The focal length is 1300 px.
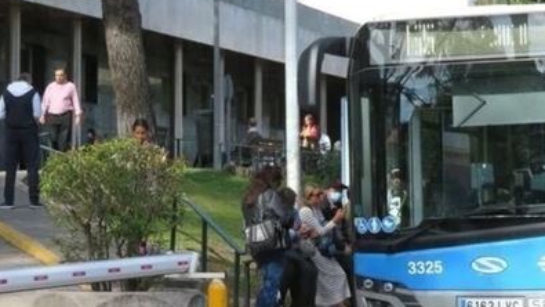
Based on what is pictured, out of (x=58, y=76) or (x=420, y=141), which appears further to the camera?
(x=58, y=76)

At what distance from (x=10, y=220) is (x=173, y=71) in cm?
2319

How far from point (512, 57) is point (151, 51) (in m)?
27.6

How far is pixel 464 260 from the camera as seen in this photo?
456 inches

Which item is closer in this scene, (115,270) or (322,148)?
(115,270)

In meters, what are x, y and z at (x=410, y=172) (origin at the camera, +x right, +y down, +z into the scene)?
(1.26, 0.17, 11.84)

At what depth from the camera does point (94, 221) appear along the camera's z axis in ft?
37.2

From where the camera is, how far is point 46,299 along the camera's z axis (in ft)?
36.0

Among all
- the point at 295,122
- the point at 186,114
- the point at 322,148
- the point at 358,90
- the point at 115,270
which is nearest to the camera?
the point at 115,270

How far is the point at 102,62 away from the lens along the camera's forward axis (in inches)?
1484

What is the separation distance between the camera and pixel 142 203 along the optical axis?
1128 centimetres

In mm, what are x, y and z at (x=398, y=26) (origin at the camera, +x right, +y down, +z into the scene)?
(1192, -1199, 12278)

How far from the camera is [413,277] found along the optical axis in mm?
11749

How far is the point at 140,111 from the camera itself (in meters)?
15.9

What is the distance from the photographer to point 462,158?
11.7 meters

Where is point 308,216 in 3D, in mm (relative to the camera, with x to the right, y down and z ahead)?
(411, 719, 14867)

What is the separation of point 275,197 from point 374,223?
3.55ft

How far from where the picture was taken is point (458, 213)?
1167 cm

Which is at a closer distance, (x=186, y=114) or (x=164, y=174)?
(x=164, y=174)

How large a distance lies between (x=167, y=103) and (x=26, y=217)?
78.2ft

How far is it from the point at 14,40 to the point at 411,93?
20.7 metres

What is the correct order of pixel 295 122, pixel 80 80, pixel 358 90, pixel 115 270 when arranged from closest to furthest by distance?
pixel 115 270, pixel 358 90, pixel 295 122, pixel 80 80

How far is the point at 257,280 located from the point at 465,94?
16.7 ft
